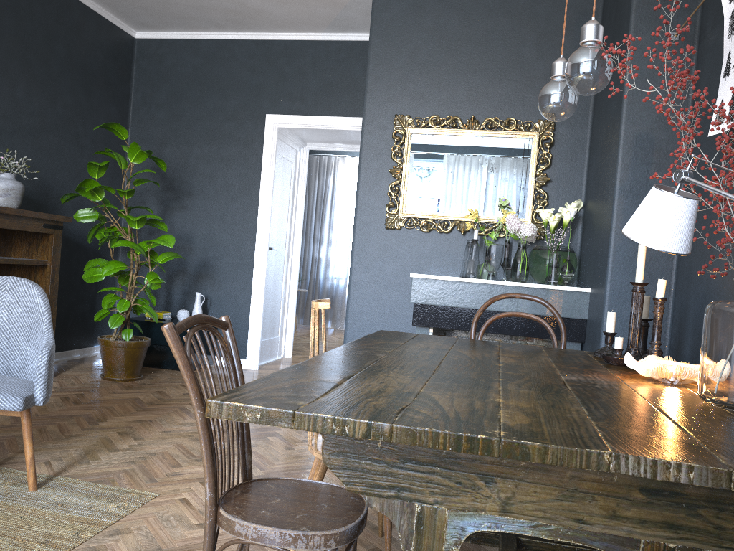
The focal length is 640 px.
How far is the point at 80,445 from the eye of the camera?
3093 mm

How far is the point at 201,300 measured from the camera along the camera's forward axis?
19.1ft

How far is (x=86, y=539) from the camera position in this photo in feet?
6.84

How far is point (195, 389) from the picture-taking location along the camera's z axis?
55.4 inches

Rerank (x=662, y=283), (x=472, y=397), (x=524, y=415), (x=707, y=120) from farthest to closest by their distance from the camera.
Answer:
(x=707, y=120) > (x=662, y=283) > (x=472, y=397) > (x=524, y=415)

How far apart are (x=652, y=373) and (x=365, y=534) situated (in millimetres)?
1213

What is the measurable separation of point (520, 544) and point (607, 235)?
1.53 m

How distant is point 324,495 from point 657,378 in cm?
92

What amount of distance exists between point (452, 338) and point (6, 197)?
127 inches

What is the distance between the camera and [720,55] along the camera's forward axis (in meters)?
2.56

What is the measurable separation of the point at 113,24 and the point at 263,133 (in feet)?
5.27

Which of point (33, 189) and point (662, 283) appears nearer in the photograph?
point (662, 283)

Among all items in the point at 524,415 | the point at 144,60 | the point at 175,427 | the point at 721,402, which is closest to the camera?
the point at 524,415

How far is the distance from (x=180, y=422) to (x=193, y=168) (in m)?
2.89

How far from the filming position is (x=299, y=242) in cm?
660

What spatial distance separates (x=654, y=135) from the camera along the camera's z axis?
9.65 ft

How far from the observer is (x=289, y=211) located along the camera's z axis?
21.1 ft

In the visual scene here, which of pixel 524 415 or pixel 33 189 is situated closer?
pixel 524 415

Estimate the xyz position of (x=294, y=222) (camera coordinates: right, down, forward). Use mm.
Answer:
(-742, -655, 6547)

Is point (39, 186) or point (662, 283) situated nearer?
point (662, 283)

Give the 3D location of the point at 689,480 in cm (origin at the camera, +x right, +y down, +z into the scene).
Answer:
(46, 28, 91)

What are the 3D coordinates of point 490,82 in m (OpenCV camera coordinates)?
(0.81, -1.33, 4.17)

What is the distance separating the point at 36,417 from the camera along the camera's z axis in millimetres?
3526
